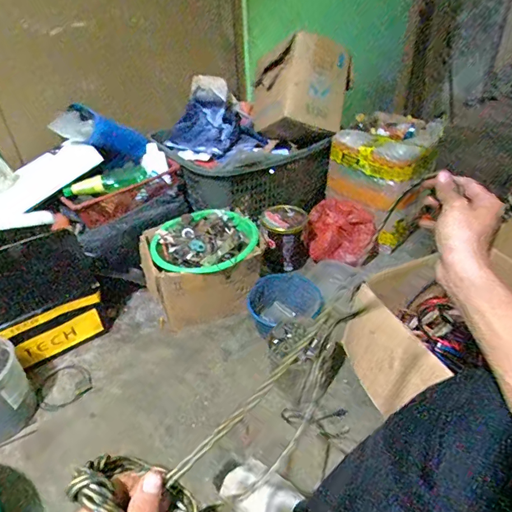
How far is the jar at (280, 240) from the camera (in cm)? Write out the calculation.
Endpoints: (283, 205), (283, 272)
True span ≈ 21.2 cm
Span in the image = 272 - 205 = 67 px
Focal length ≈ 410 px
Depth = focal length * true span / span in the image = 410 * 21.2 / 67 = 129.7 cm
